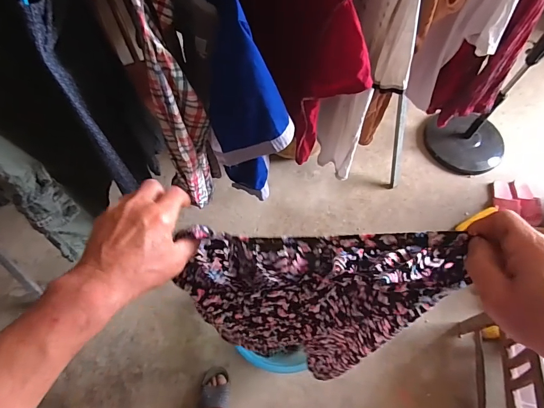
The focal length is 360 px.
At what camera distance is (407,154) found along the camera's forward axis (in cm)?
179.9

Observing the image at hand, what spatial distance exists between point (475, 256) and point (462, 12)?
27.04 inches

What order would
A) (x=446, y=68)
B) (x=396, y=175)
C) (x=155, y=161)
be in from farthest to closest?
(x=396, y=175) > (x=155, y=161) > (x=446, y=68)

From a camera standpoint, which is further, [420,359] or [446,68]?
[420,359]

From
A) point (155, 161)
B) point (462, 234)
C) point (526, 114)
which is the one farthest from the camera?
point (526, 114)

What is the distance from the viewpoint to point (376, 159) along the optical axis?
168.3 centimetres

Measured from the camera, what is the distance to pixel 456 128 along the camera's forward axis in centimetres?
172.3

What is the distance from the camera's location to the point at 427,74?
3.108ft

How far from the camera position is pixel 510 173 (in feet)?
5.558

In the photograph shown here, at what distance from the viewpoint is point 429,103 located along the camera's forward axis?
39.29 inches

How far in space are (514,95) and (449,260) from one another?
2.244m

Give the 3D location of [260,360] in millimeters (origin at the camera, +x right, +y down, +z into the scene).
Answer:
(-40, 550, 1258)

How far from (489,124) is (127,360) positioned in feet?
6.152

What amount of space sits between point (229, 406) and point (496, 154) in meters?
1.673

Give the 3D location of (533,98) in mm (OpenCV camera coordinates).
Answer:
(1521, -615, 2088)

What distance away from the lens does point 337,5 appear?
0.538 metres

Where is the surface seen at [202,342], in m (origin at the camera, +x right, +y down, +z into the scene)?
(-0.260, 0.520, 1.342)

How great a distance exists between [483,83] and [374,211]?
2.736 feet

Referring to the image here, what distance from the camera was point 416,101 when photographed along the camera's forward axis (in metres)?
1.031

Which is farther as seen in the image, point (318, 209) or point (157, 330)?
point (318, 209)

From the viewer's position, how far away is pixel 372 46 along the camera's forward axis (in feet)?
2.278

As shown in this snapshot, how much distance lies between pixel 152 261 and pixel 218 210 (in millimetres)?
1285
